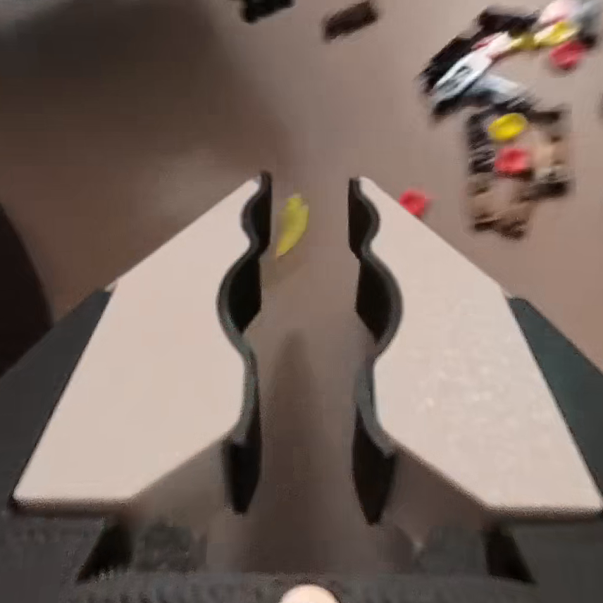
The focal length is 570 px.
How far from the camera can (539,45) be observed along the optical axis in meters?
0.175

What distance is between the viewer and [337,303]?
17.8 cm

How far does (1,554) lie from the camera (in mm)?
63

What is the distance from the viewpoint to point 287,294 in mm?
184

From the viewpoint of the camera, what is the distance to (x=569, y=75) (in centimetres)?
17.1

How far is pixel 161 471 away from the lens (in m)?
0.070

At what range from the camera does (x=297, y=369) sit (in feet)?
0.579

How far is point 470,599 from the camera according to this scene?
0.055 meters

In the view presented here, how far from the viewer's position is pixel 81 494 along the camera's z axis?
6.8cm
